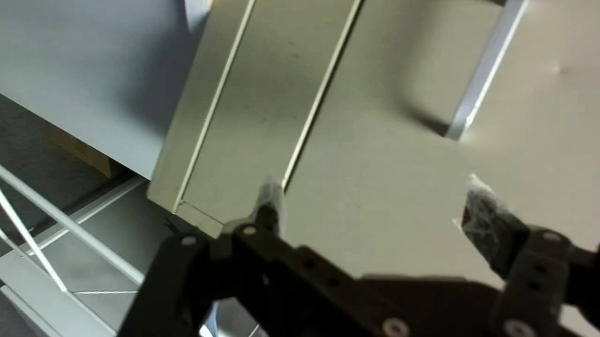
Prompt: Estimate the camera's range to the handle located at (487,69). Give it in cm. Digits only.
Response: 20.8

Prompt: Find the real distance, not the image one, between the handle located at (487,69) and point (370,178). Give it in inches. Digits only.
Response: 3.9

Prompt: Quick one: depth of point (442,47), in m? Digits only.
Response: 0.220

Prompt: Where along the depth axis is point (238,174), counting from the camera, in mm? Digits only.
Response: 269

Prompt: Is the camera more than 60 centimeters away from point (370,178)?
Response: Nope

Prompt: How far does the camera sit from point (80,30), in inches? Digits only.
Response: 16.2

